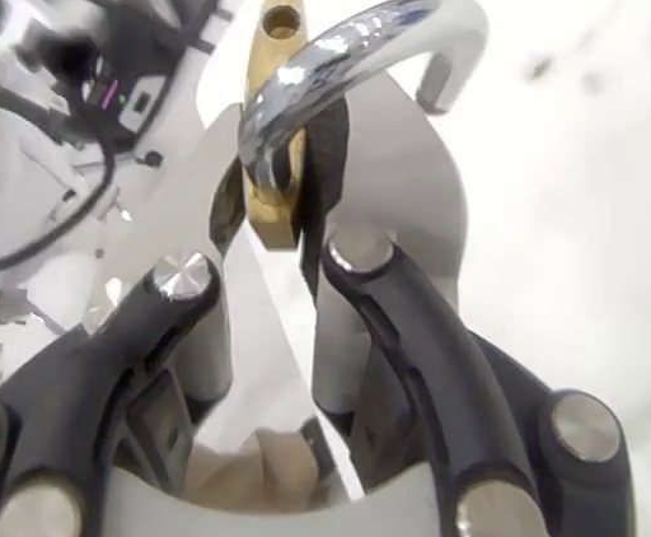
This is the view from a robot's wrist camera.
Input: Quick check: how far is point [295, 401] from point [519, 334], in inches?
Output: 39.8 inches.
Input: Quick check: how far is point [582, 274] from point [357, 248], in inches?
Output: 5.5 inches.
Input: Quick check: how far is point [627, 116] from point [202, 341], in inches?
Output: 6.7 inches.
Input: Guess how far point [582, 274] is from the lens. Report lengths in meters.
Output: 0.204 meters.
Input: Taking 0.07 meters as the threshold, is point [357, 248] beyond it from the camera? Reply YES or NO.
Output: YES.
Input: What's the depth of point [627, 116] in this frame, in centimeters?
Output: 19.7 centimeters.
